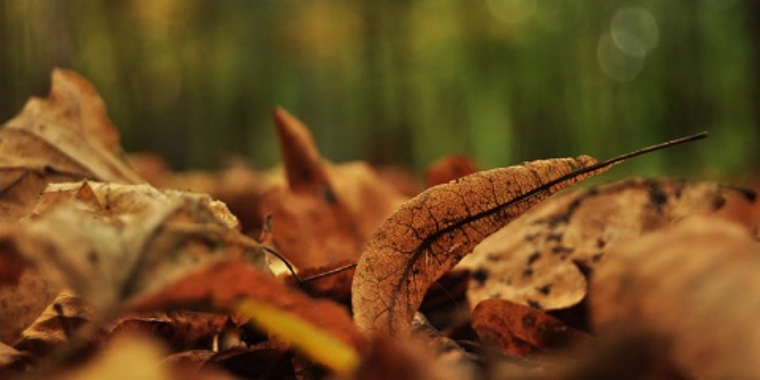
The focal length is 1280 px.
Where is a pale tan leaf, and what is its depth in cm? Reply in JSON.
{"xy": [578, 236], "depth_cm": 31.8}
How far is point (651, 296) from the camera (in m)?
0.201
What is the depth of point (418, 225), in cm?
25.2
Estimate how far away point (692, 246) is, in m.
0.205
